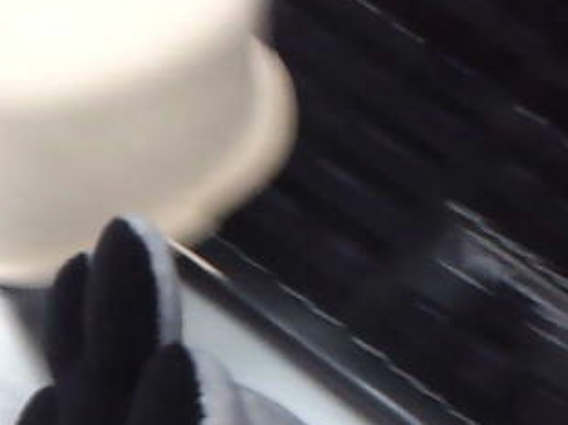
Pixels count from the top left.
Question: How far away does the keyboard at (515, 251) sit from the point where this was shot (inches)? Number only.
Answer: 9.5

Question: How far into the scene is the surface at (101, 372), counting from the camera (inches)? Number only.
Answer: 4.4

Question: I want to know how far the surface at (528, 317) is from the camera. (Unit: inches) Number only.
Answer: 9.2

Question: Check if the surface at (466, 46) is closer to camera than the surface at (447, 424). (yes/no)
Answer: No

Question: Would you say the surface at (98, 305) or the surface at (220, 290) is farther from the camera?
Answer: surface at (220, 290)

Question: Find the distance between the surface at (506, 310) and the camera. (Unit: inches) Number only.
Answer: 9.1

